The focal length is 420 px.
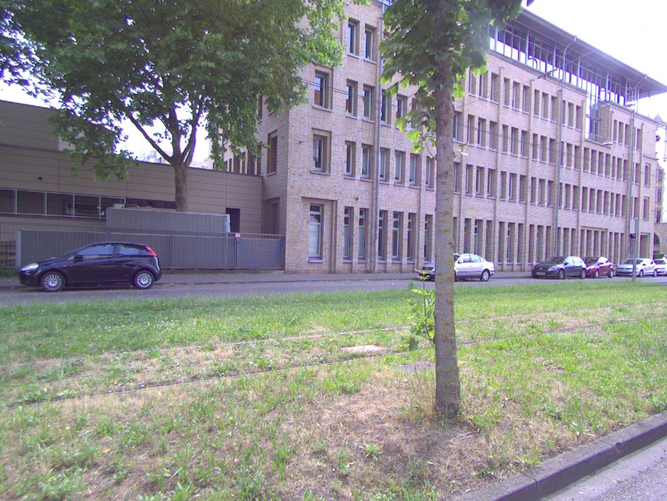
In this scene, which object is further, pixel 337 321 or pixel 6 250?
pixel 6 250

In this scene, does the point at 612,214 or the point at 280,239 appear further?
the point at 612,214

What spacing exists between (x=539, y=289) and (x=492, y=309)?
635 cm

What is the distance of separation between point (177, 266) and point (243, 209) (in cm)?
591

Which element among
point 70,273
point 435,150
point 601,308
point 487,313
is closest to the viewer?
point 435,150

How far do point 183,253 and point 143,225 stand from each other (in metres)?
2.08

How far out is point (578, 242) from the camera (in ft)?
123

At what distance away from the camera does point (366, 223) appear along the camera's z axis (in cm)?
2418

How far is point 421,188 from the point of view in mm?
26381

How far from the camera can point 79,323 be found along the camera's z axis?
6.80 metres

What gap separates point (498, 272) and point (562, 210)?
42.9ft

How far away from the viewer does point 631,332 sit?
6.65 metres

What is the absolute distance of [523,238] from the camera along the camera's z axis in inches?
1280

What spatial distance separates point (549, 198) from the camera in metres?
34.8

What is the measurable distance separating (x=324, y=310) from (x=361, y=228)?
16.2m

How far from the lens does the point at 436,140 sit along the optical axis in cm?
333

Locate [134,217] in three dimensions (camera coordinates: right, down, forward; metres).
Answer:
(-8.46, -1.34, 17.37)

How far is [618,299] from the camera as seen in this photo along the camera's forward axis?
42.8ft

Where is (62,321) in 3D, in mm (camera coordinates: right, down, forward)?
(-4517, 1141, 6752)

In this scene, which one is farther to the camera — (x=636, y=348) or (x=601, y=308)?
(x=601, y=308)

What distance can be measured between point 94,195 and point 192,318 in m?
19.6

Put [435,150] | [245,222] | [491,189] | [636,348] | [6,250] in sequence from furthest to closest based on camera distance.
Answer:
[491,189] > [245,222] > [6,250] > [636,348] > [435,150]

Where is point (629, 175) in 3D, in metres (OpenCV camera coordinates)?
(29.22, -7.09, 42.32)
